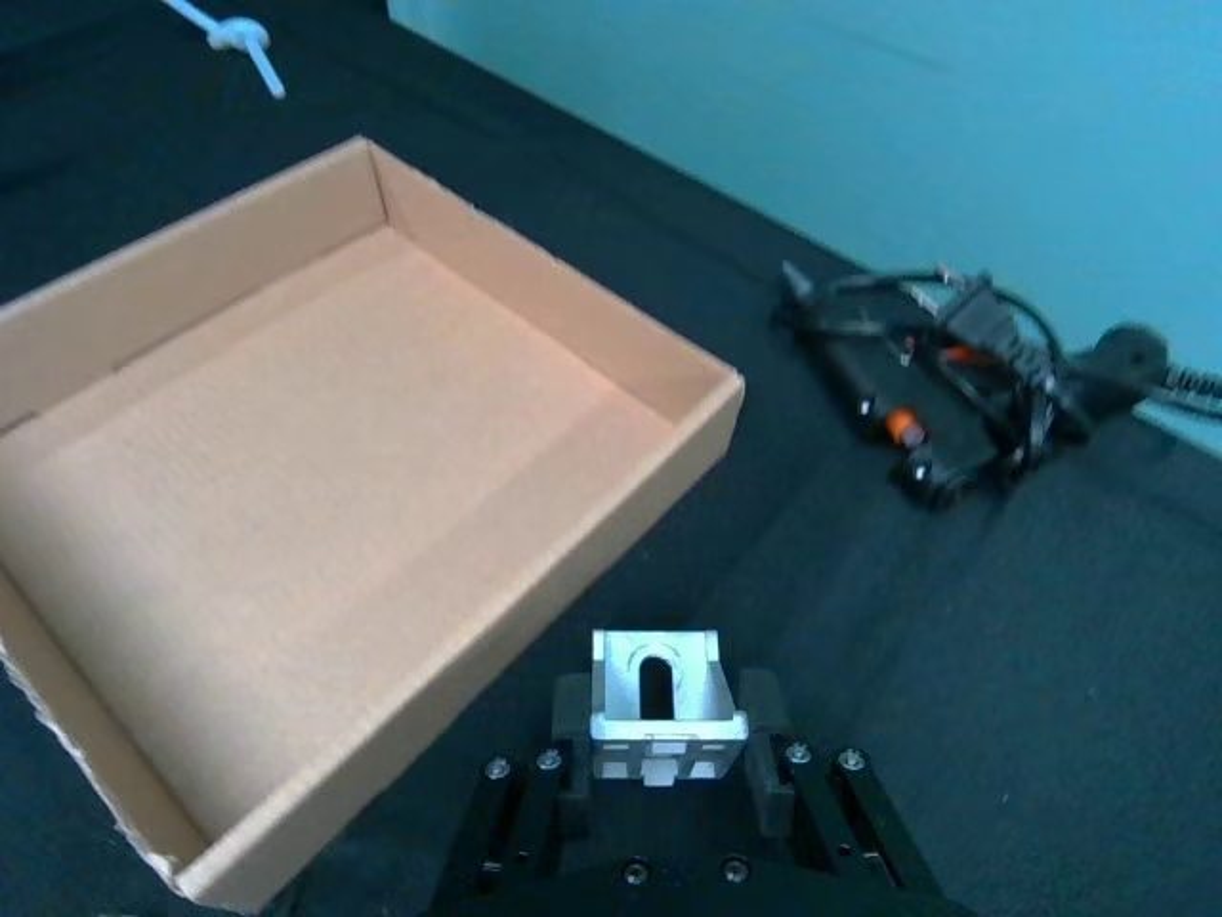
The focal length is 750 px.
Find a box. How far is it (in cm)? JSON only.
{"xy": [329, 440], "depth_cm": 27.3}
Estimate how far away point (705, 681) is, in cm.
16.7
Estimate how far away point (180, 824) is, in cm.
18.8
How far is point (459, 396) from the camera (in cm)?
28.9
